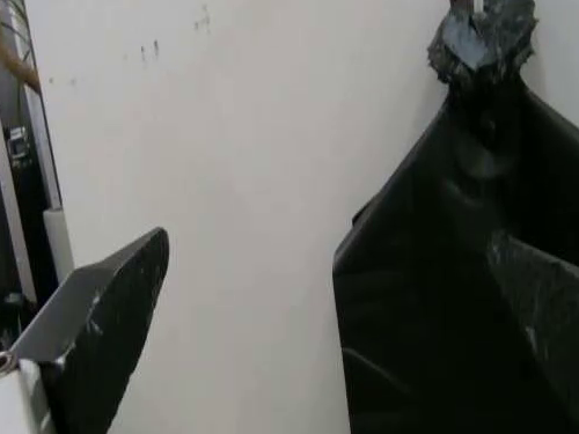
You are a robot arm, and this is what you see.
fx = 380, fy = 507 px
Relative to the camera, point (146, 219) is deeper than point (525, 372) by 0.259 m.
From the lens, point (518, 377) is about 0.303 m away.
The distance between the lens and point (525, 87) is 0.287 m.
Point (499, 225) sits 0.299 m from the camera.
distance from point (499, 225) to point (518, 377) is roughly 0.096 m
